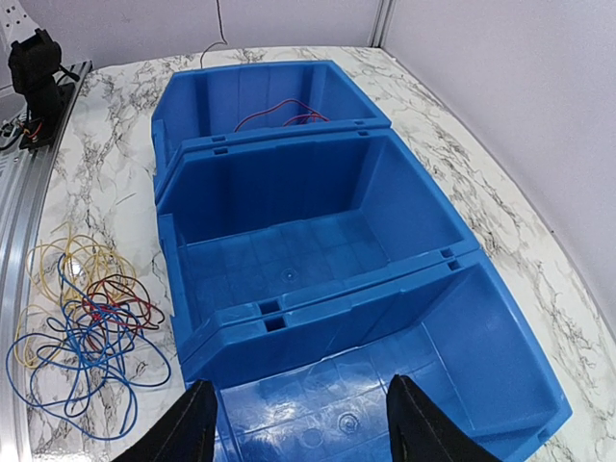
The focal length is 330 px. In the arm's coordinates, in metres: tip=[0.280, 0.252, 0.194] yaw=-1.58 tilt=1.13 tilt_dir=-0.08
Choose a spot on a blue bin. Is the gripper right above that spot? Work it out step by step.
Blue bin: at (204, 105)
Spot straight below the gripper: (270, 431)
Gap right in the picture ≈ -0.099 m
Gap up in the picture ≈ 0.338 m
Picture right, in the arm's axes = (cos(yaw), sin(yaw)) = (cos(-1.58), sin(-1.58)) = (-0.009, -1.000)
Picture up, in the arm's axes = (-sin(yaw), cos(yaw)) = (1.000, -0.009)
Move = gap right × picture right + gap up × picture up = -0.099 × (-0.009, -1.000) + 0.338 × (1.000, -0.009) = (0.339, 0.096) m
Goal = tip + move = (0.280, 0.252) + (0.339, 0.096) = (0.619, 0.348) m
Distance to move = √(0.339² + 0.096²) = 0.352 m
Lined up (within 0.02 m)? 0.352 ≥ 0.02, so no
